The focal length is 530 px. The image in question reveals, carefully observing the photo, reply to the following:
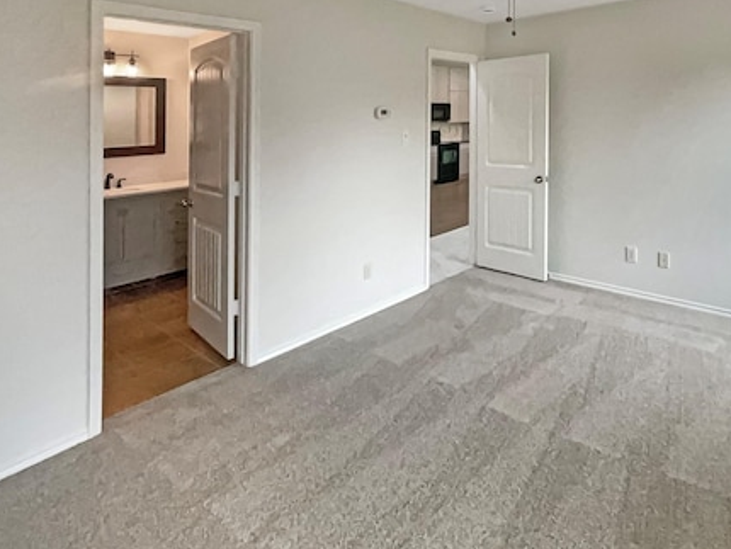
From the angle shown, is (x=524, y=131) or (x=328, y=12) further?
(x=524, y=131)

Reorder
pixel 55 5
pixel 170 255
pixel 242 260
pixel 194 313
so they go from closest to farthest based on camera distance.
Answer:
pixel 55 5 < pixel 242 260 < pixel 194 313 < pixel 170 255

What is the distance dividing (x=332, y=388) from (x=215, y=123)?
1.83m

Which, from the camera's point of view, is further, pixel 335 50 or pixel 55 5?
pixel 335 50

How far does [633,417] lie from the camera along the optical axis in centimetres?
264

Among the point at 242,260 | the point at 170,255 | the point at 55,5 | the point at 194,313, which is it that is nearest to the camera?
the point at 55,5

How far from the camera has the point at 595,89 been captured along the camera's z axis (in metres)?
4.22

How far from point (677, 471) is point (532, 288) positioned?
101 inches

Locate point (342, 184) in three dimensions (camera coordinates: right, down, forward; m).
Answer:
(-0.15, -0.66, 3.84)

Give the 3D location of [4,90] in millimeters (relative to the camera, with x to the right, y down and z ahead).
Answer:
(-1498, -780, 2345)

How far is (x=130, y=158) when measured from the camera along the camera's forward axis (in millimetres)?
5478

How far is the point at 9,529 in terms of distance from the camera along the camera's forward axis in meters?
2.23

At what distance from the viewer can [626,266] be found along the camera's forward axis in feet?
14.3

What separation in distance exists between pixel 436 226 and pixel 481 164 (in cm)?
242

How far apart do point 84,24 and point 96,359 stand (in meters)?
1.59

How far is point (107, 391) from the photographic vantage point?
3.27m

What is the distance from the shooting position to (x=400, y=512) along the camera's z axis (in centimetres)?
214

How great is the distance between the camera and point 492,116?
490 cm

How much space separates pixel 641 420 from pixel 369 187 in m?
2.44

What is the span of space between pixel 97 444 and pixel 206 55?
2377 millimetres

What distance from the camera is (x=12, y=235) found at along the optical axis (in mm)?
2477

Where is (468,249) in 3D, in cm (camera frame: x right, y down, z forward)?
(118, -30, 590)

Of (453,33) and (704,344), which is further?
(453,33)
